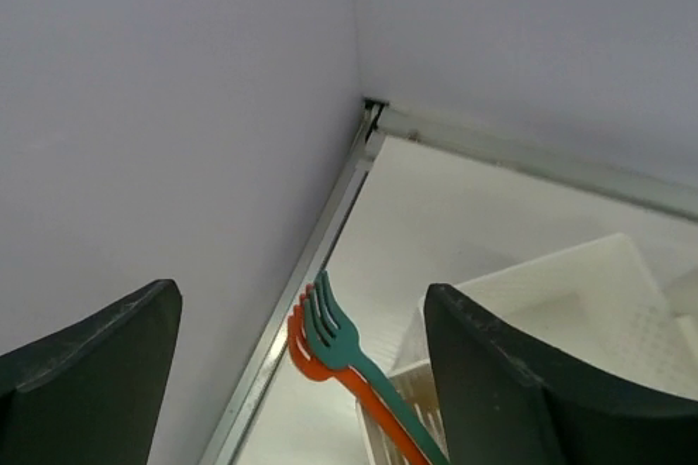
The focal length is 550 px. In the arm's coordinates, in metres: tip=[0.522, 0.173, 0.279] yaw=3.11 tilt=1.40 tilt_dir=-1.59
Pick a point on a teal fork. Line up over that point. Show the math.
Teal fork: pixel (349, 357)
Spot straight below the gripper: (329, 374)
Offset right in the picture ≈ 0.007 m
Offset up in the picture ≈ 0.008 m
Picture right, in the arm's axes = (cos(yaw), sin(yaw)) = (cos(3.11), sin(3.11)) = (-1.000, 0.032)
Picture up, in the arm's axes = (-sin(yaw), cos(yaw)) = (-0.032, -1.000)
Move = offset right × picture right + offset up × picture up = 0.007 × (-1.000, 0.032) + 0.008 × (-0.032, -1.000) = (-0.007, -0.008) m
Target = tip + move = (0.522, 0.173) + (-0.007, -0.008) = (0.515, 0.165) m
Distance to move = √((-0.007)² + (-0.008)²) = 0.011 m
Lined up before the move (within 0.02 m)? 0.011 < 0.02, so yes
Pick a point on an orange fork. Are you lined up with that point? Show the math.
Orange fork: pixel (310, 362)
Spot straight below the gripper: (329, 374)
Offset right in the picture ≈ -0.007 m
Offset up in the picture ≈ 0.003 m
Picture right, in the arm's axes = (cos(yaw), sin(yaw)) = (cos(3.11), sin(3.11)) = (-1.000, 0.032)
Picture up, in the arm's axes = (-sin(yaw), cos(yaw)) = (-0.032, -1.000)
Move = offset right × picture right + offset up × picture up = -0.007 × (-1.000, 0.032) + 0.003 × (-0.032, -1.000) = (0.007, -0.003) m
Target = tip + move = (0.522, 0.173) + (0.007, -0.003) = (0.529, 0.170) m
Distance to move = √(0.007² + (-0.003)²) = 0.008 m
Lined up (within 0.02 m)? 0.008 < 0.02, so yes
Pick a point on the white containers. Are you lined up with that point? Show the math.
White containers: pixel (581, 309)
Spot straight below the gripper: (329, 374)
Offset right in the picture ≈ 0.157 m
Offset up in the picture ≈ 0.078 m
Picture right, in the arm's axes = (cos(yaw), sin(yaw)) = (cos(3.11), sin(3.11)) = (-1.000, 0.032)
Picture up, in the arm's axes = (-sin(yaw), cos(yaw)) = (-0.032, -1.000)
Move = offset right × picture right + offset up × picture up = 0.157 × (-1.000, 0.032) + 0.078 × (-0.032, -1.000) = (-0.159, -0.073) m
Target = tip + move = (0.522, 0.173) + (-0.159, -0.073) = (0.363, 0.100) m
Distance to move = √((-0.159)² + (-0.073)²) = 0.175 m
Lined up (within 0.02 m)? 0.175 ≥ 0.02, so no
